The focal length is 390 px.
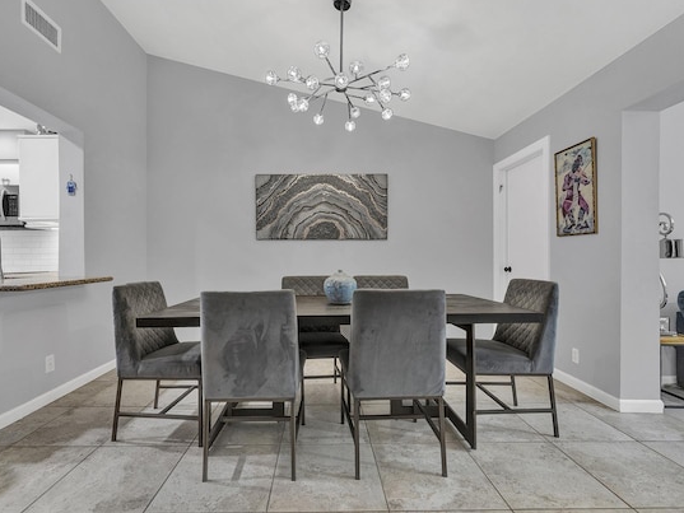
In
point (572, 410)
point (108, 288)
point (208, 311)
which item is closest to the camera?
point (208, 311)

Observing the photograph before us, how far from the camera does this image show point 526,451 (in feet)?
7.27

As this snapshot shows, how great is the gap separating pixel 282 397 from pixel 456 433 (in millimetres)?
1185

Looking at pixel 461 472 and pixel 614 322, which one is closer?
pixel 461 472

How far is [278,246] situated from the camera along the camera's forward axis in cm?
432

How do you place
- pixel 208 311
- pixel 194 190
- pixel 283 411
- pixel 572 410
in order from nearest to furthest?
pixel 208 311 → pixel 283 411 → pixel 572 410 → pixel 194 190

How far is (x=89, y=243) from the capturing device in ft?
10.4

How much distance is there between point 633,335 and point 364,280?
1.89 metres

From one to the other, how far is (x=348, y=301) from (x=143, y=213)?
2.89 meters

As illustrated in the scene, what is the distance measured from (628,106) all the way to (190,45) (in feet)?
12.4

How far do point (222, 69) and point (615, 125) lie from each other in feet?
12.1

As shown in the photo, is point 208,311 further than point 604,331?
No

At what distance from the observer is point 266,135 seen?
4298 mm

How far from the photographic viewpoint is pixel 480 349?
243cm

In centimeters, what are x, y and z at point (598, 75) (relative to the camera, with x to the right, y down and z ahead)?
(186, -132, 295)

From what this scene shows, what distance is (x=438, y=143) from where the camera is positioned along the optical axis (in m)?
4.44

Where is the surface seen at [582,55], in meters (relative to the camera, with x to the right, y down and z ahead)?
(1.68, -1.41, 2.83)

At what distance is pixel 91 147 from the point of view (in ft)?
10.5

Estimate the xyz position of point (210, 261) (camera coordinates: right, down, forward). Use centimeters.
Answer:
(-148, 6, 429)

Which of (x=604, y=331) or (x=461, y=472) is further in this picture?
(x=604, y=331)

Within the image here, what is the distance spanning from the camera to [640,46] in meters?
2.57

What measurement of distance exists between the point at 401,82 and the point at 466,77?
59 centimetres

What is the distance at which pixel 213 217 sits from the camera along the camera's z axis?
14.0 feet
